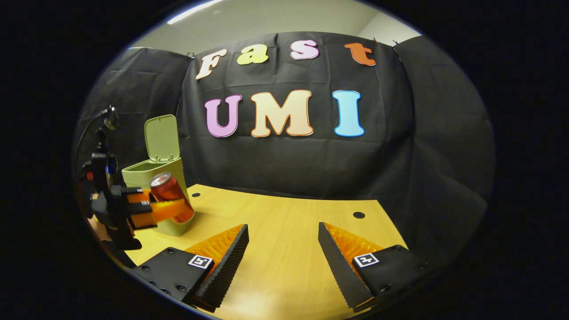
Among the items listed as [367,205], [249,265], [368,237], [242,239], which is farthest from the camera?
[367,205]

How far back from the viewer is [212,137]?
86.5 centimetres

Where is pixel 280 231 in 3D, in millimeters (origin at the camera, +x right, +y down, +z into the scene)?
(-3, 216, 455)

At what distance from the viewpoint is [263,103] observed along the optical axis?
74.1 centimetres

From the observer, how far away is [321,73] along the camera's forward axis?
61.8 cm

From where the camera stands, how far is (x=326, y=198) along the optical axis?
0.79 meters

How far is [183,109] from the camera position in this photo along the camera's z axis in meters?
0.87

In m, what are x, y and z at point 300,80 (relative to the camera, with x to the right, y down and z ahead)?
(0.105, -0.595, 0.661)

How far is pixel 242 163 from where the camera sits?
33.82 inches

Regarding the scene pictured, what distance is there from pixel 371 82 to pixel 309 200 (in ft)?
2.72

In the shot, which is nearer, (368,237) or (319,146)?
(368,237)

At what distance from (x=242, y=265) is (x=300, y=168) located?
60.6cm

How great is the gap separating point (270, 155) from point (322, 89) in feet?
1.68

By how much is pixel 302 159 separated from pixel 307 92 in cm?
42.5

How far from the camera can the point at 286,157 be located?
0.78 m

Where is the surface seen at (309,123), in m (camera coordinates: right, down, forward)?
(0.144, -0.300, 0.711)

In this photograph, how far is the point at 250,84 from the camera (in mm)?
730

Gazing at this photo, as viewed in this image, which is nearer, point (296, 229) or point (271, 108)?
point (296, 229)

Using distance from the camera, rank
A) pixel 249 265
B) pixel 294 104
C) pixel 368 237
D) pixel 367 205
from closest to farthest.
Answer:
pixel 249 265, pixel 368 237, pixel 367 205, pixel 294 104

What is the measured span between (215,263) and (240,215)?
1.640ft

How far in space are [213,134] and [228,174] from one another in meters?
0.32

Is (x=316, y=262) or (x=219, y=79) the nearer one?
(x=316, y=262)

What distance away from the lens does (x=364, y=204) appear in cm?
60.1
